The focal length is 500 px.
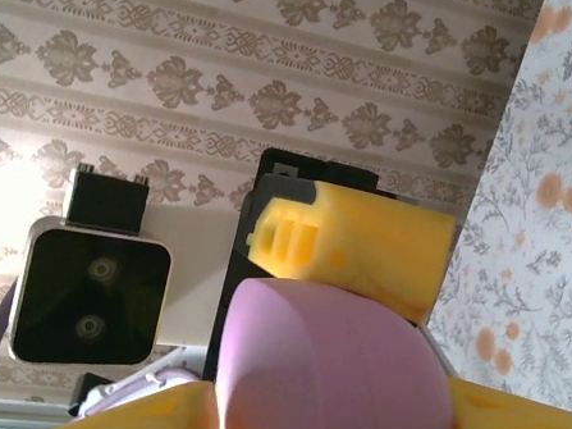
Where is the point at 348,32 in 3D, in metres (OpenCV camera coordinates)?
(0.085, -0.245, 0.667)

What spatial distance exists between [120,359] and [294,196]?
0.094 m

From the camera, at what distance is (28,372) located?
2.639 feet

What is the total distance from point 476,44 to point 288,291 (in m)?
0.703

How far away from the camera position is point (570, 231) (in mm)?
492

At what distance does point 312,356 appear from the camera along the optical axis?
7.2cm

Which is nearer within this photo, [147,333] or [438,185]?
[147,333]

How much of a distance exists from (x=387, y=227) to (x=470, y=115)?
68.5cm

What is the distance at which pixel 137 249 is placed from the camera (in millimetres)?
172

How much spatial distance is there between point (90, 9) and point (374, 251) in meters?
0.642

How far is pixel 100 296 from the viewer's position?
17.0cm

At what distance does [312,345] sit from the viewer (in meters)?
0.073

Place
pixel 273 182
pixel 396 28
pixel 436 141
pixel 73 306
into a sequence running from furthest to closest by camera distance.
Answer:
pixel 436 141 → pixel 396 28 → pixel 73 306 → pixel 273 182

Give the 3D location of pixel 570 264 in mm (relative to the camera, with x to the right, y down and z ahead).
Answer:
(285, 50, 485)

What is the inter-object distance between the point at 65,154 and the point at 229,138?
0.221 meters

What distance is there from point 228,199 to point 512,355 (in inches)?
16.81

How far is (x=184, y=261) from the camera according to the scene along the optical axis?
185 mm

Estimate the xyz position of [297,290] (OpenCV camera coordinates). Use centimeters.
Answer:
(0.2, 1.4, 9.0)

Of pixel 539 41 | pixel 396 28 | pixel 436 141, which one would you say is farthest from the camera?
pixel 436 141

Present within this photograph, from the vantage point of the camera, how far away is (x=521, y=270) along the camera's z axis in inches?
22.04

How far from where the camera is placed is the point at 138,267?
0.174m

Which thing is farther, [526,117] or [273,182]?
[526,117]
